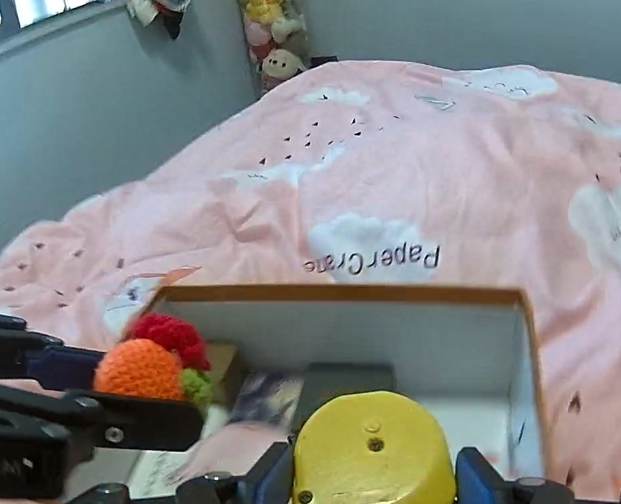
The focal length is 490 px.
- Distance from the surface at (322,447) to the surface at (298,232)? Answer in centimetres.
- 47.3cm
- Estimate the distance between the camera and the surface at (99,356). Answer in centimetres.
- Estimated at 19.4cm.
- dist the surface at (615,399) to the surface at (97,77)? Answer in centimetres.
- The distance is about 174.0cm.
- How far off is the surface at (99,356) from the surface at (315,206)? Answer in centimetres.
- About 43.5cm, straight-line.
- Say the depth of the surface at (615,399). Answer in centimetres.
- 32.5cm, roughly.
- Depth to the surface at (97,77), please. Answer in centimetres.
- It's about 156.3cm away.
- Give the depth of the surface at (322,447) relative to the camera. Answer in centimetres.
- The depth is 13.5cm.
- the surface at (315,206) vs the surface at (450,37), which is further away
- The surface at (450,37) sits farther back.
